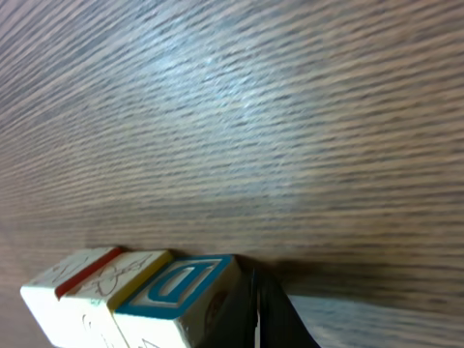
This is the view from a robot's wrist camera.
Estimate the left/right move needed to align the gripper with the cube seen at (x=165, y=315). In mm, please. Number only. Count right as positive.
-26
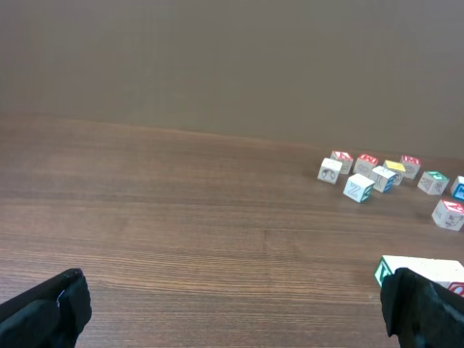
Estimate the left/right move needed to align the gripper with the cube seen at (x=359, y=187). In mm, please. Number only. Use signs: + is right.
+177
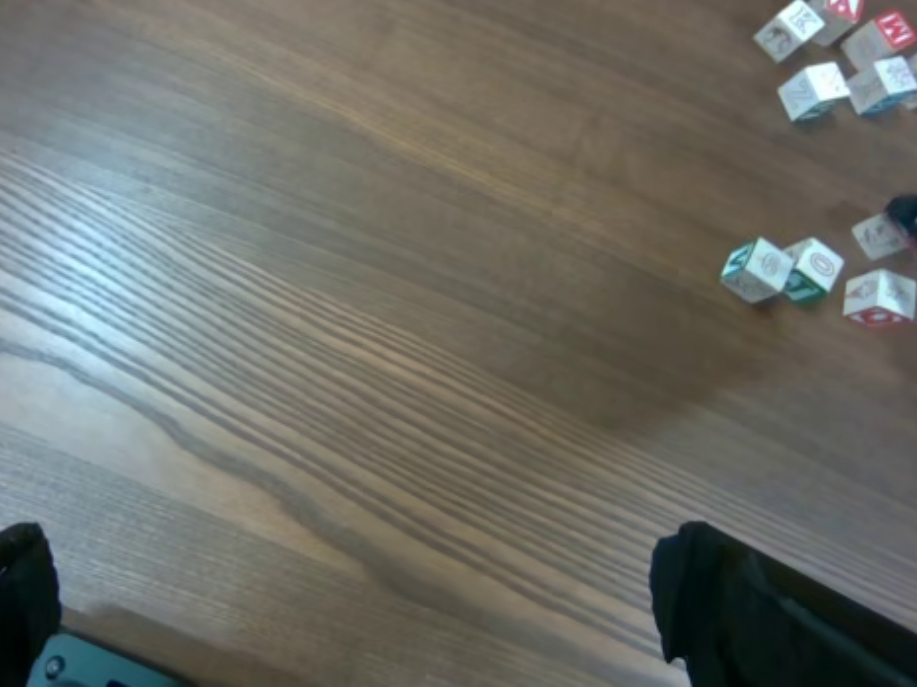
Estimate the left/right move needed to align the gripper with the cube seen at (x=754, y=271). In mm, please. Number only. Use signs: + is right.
+267
